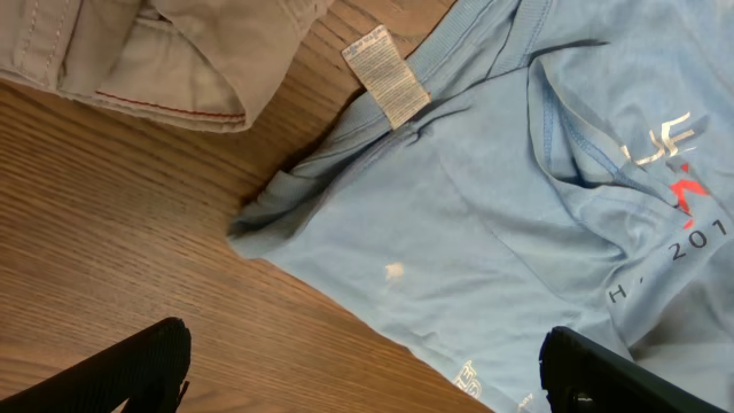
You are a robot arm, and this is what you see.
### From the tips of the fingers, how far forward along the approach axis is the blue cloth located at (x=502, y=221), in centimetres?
To be level with the blue cloth, the gripper must still advance 14.5cm.

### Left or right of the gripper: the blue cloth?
For alignment with the blue cloth, the direction of travel is right.

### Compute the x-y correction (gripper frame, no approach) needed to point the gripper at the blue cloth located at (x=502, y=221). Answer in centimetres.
The in-plane displacement from the gripper axis to the blue cloth located at (x=502, y=221) amounts to 8.9cm right and 4.4cm down.

